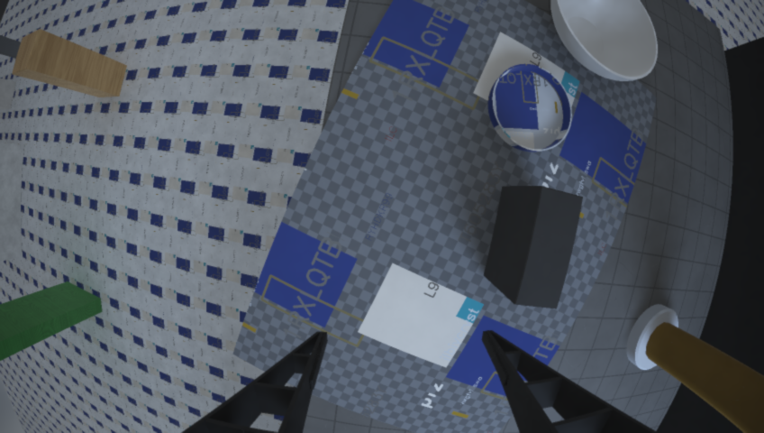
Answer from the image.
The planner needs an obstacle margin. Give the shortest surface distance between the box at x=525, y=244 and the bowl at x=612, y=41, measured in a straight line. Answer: 13.2 centimeters
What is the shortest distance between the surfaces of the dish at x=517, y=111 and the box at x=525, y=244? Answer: 3.8 centimeters
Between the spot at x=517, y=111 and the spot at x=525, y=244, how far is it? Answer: 14.2 centimeters
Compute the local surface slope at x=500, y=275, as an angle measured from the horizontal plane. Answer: 90 deg
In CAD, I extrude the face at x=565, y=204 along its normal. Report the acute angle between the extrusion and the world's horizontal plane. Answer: 90 deg
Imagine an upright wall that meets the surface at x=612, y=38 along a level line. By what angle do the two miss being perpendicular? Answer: 39 deg
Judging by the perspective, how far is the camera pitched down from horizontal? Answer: 85 deg
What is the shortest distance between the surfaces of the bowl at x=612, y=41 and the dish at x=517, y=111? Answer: 3.1 centimeters
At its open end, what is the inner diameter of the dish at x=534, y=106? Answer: 8.5 centimeters
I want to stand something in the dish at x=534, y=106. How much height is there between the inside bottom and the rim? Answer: 1.5 centimeters
